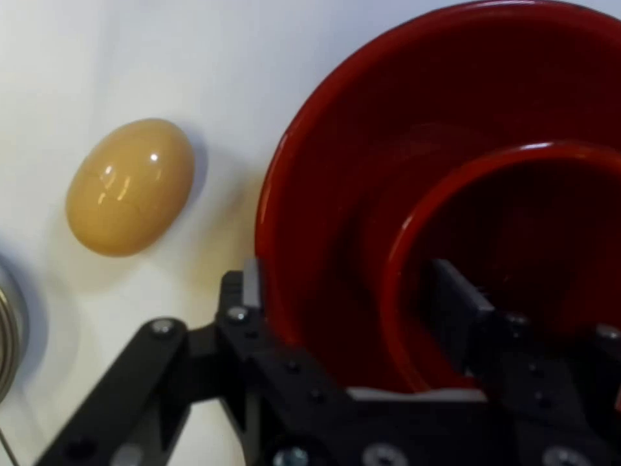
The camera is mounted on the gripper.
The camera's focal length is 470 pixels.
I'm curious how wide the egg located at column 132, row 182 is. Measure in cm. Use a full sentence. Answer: The width of the egg located at column 132, row 182 is 4.2 centimetres.
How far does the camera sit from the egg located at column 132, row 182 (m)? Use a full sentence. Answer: The egg located at column 132, row 182 appears at a camera distance of 0.185 metres.
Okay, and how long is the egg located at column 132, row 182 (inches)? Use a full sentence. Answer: A ruler laid along the egg located at column 132, row 182 would read about 2.4 inches.
